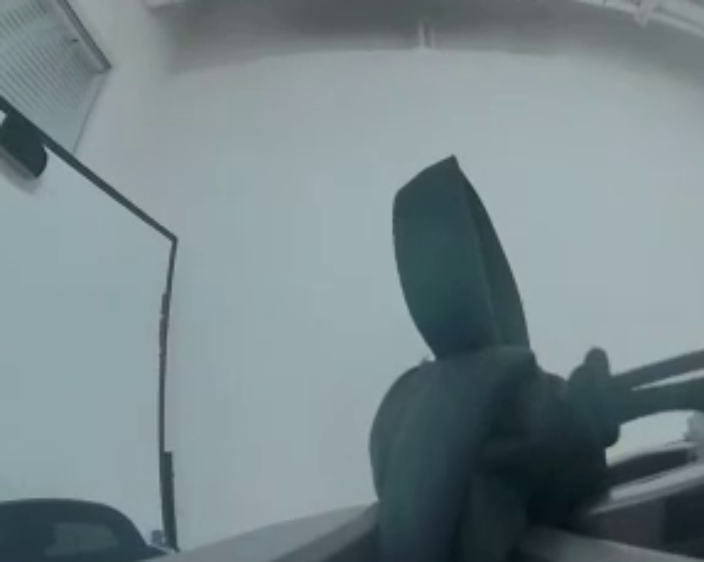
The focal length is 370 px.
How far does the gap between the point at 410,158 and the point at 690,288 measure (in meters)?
1.120

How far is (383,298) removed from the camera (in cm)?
110.8

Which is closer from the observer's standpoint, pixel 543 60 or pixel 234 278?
pixel 234 278

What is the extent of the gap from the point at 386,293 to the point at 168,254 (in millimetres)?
646

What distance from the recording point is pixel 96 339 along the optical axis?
74.3 centimetres

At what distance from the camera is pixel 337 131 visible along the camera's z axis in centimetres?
135.0

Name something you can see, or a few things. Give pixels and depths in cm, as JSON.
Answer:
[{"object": "bunched black strap", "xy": [447, 482], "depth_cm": 8.1}]

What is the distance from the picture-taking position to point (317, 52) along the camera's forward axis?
60.06 inches

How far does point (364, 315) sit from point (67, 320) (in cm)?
74.6

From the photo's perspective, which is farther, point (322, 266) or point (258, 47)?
point (258, 47)

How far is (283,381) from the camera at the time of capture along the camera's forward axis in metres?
1.056

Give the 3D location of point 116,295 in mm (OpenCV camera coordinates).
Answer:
(-555, 24, 821)

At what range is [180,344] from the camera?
113.2cm

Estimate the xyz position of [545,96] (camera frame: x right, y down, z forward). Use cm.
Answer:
(76.6, -78.2, 132.8)

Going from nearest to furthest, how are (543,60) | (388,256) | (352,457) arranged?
(352,457)
(388,256)
(543,60)

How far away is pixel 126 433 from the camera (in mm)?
782

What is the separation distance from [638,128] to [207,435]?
1985mm

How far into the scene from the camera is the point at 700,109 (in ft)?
4.139
